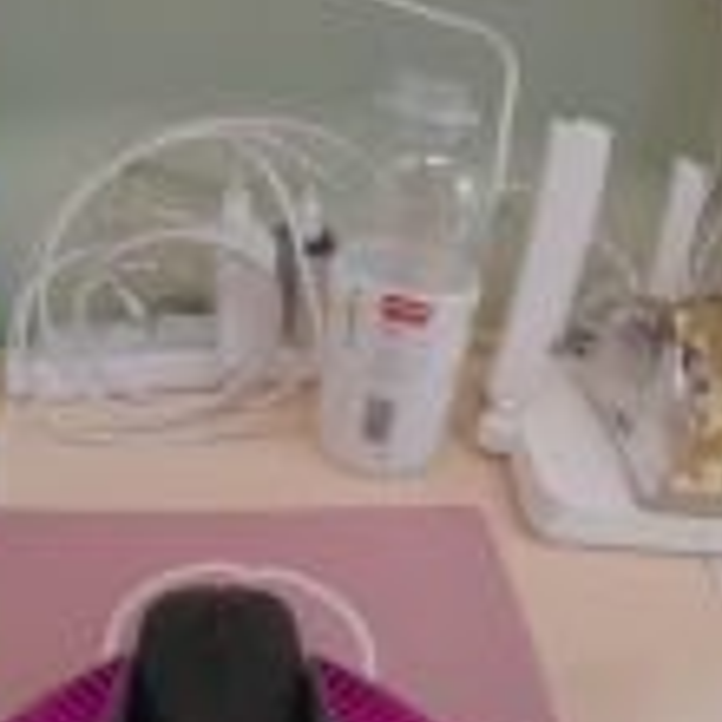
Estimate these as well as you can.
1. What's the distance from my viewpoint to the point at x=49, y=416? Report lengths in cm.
about 27.3 cm
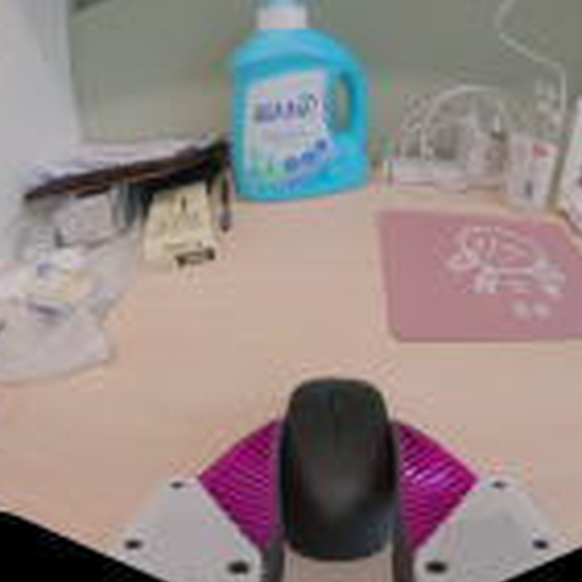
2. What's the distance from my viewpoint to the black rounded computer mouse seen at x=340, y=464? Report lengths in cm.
about 12.5 cm
